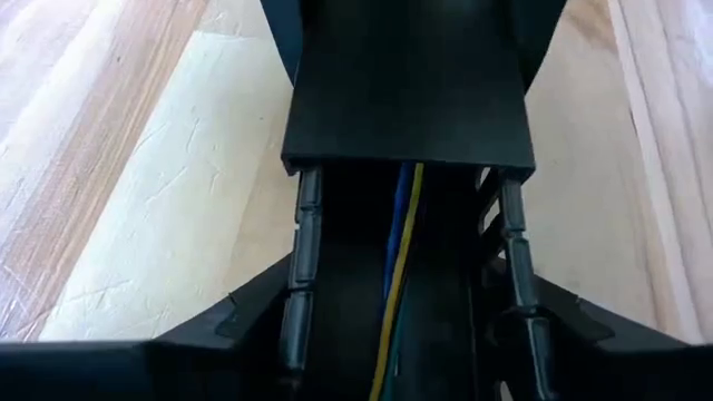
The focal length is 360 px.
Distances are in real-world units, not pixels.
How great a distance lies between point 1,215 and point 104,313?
0.05 meters

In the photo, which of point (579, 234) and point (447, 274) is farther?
point (579, 234)

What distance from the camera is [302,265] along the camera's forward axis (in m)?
0.07

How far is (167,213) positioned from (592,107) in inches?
6.39

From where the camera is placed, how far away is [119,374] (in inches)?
1.38

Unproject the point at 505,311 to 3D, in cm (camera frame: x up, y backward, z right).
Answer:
(-2.3, -7.8, 3.1)

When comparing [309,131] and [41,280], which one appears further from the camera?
[41,280]

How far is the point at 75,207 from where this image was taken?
116mm

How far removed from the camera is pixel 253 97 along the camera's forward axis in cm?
13.6

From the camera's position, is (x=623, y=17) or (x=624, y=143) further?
(x=623, y=17)

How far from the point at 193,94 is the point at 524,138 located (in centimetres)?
11.8

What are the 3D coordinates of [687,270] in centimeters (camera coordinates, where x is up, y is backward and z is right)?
(-2.1, -11.7, 10.7)

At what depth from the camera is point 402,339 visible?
0.09 metres

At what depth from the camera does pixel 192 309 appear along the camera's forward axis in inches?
4.13

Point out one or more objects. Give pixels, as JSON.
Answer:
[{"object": "cables", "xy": [400, 257]}]

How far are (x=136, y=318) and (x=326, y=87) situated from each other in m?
0.09

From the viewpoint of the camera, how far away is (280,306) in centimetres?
7.3

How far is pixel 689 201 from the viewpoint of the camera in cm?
12.7
